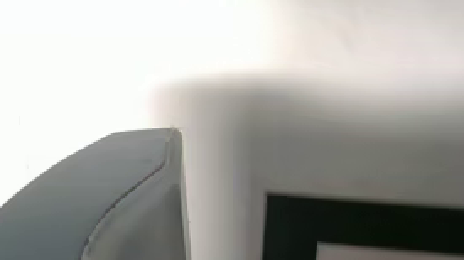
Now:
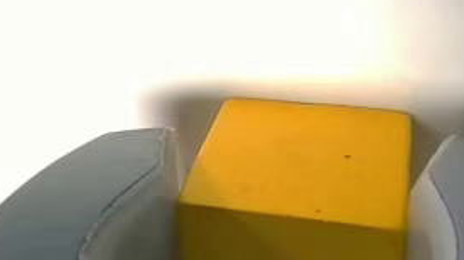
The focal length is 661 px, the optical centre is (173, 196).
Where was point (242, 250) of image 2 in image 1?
out of view
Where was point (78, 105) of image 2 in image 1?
out of view
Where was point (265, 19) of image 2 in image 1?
out of view
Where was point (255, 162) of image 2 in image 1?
out of view
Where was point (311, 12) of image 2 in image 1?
out of view
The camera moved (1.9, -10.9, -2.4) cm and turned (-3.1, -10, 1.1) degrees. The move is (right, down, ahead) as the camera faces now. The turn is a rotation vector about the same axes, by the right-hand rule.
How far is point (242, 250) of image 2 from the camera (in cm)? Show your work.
In image 1: out of view, so can't triangulate
Depth: about 11.2 cm
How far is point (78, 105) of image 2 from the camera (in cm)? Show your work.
In image 1: out of view, so can't triangulate
Depth: about 16.0 cm
